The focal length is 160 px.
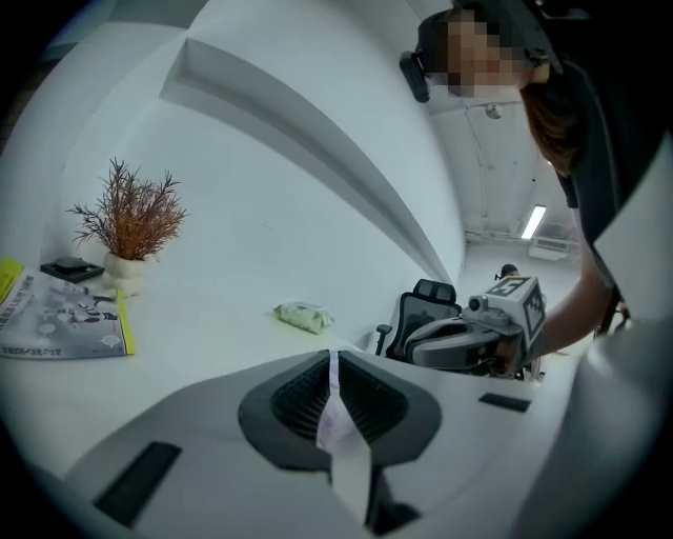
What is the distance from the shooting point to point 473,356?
120 millimetres

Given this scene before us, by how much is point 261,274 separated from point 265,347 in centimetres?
33.7

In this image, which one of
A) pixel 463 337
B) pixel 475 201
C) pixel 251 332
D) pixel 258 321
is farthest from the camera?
pixel 475 201

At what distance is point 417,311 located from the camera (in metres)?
1.280

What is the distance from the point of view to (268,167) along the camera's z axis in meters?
0.520

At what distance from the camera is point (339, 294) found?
33.96 inches

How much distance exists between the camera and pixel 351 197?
33.41 inches

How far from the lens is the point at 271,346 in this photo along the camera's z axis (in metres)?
0.303

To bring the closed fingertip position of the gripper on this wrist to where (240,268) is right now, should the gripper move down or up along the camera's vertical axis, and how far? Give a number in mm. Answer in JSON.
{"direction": "up", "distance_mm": 62}

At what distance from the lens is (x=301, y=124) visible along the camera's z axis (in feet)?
1.709

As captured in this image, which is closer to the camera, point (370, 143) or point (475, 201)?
point (370, 143)

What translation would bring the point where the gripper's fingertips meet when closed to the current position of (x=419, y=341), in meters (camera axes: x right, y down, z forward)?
(0.094, 0.033, 0.063)

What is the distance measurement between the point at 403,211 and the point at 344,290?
2.267ft

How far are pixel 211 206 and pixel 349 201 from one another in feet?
2.175

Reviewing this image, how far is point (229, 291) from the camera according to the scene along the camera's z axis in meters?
0.484

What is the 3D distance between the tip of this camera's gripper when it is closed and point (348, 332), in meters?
0.906

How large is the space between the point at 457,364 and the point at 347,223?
0.809 m

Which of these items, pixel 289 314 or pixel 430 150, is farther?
pixel 430 150

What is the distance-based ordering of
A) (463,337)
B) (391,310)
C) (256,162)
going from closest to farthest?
(463,337)
(256,162)
(391,310)

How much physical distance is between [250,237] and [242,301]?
0.232 m

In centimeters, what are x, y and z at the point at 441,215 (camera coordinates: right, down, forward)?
(121.8, -65.3, 159.4)

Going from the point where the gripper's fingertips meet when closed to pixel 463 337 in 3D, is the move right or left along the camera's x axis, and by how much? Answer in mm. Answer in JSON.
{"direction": "right", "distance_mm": 130}

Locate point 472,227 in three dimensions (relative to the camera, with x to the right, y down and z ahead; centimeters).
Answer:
(374.9, -119.6, 349.5)

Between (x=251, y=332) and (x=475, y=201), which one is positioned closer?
(x=251, y=332)

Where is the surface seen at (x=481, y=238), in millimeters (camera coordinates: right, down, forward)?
(4240, -965, 3649)

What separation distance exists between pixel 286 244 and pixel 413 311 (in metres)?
1.206

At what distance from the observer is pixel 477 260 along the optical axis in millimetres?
3750
